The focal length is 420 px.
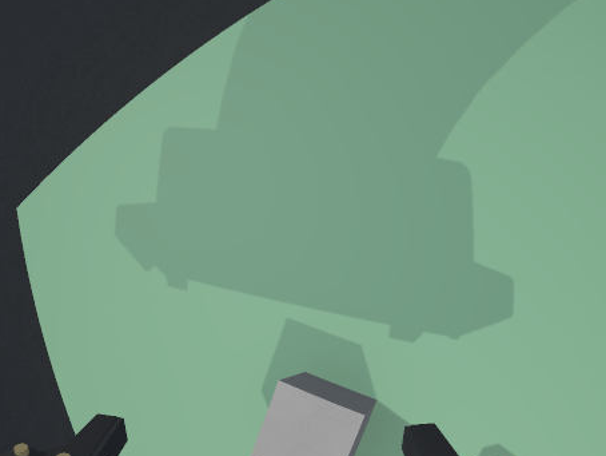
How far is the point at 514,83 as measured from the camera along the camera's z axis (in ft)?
0.622

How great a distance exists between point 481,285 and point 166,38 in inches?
56.35

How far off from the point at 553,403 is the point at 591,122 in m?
0.138

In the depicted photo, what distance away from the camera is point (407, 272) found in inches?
7.29

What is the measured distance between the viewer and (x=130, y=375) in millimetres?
216

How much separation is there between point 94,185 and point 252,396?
0.575 ft

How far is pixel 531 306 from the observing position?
16.4 centimetres

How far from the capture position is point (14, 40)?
1.746 metres

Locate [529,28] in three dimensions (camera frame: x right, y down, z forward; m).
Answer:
(0.127, -0.114, 0.194)

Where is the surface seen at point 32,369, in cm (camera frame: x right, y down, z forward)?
(-92.4, 47.2, 115.6)

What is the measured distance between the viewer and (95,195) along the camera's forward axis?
0.837 feet

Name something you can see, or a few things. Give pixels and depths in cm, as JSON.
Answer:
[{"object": "cube", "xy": [313, 431], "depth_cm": 14.5}]

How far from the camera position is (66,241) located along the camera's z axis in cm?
25.5

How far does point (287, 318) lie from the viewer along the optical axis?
197 mm
